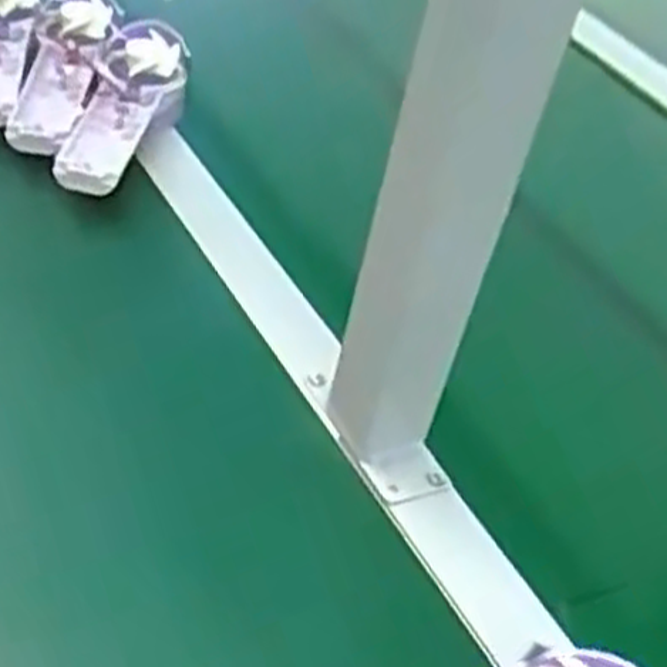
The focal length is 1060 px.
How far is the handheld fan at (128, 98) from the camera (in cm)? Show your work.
Edges: (168, 25), (88, 195)
Physical size ≈ 13.1 cm
Size in the image = √((168 - 88)² + (195 - 25)²) = 188 px
Depth = focal length × physical size / size in the image = 1060 × 13.1 / 188 = 73.9 cm
